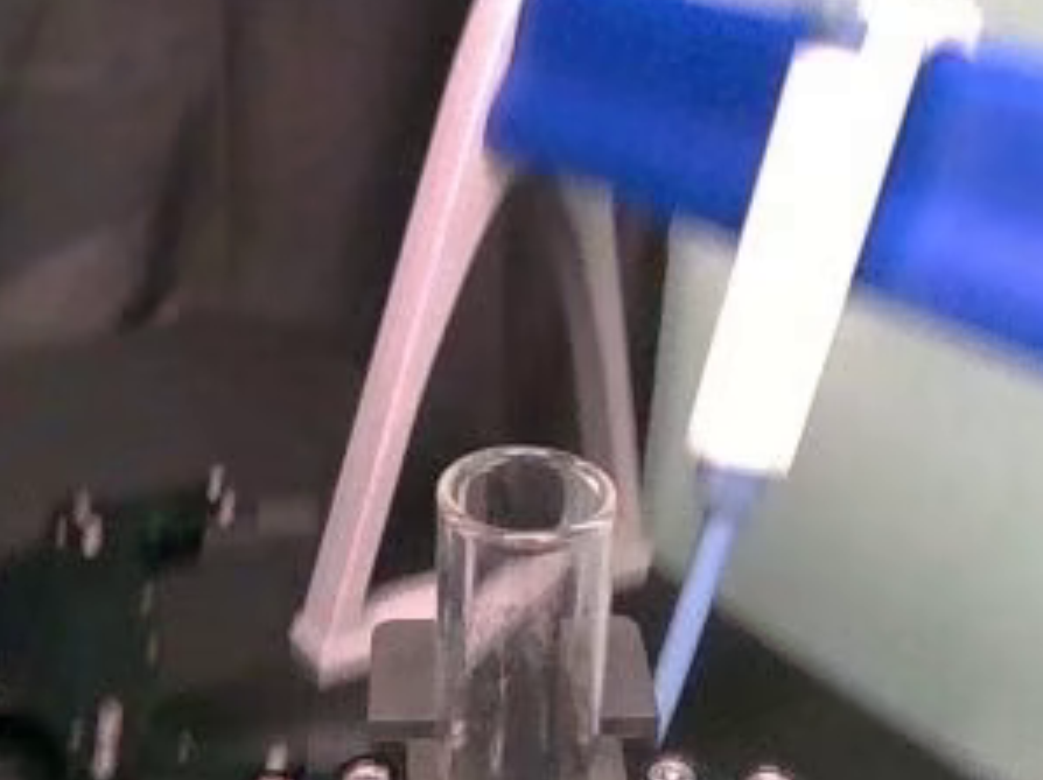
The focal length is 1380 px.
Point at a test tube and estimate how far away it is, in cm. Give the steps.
Position in the image: (523, 564)
Endpoints: (439, 699), (600, 699)
Apparent size = 600 - 439 = 161 px
Real size ≈ 1.7 cm
Depth = focal length · real size / apparent size = 1380 · 1.7 / 161 = 14.6 cm
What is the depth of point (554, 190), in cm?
51.7
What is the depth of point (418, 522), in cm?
64.8
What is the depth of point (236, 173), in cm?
84.7
